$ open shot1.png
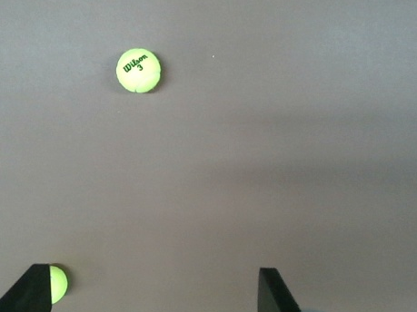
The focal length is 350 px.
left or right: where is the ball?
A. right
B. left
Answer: B
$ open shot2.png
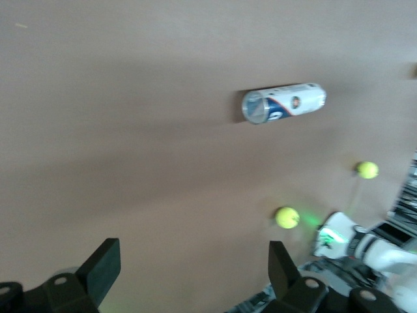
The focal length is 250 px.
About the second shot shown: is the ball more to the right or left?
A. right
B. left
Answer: A
